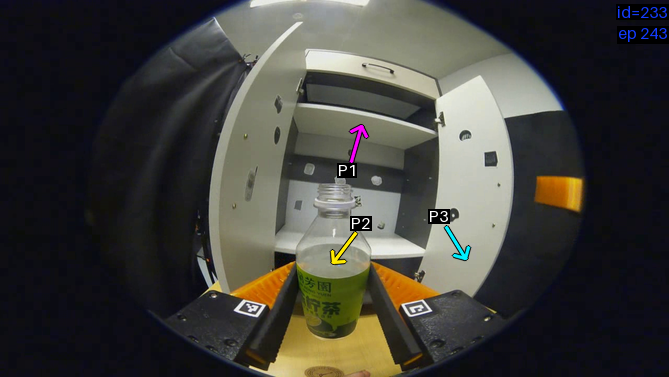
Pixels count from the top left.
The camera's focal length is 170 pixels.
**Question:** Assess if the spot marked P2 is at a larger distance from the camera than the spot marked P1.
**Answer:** nope

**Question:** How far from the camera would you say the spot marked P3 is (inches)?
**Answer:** approx. 10.5 in

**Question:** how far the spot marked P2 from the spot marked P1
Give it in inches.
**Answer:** approx. 20.6 in

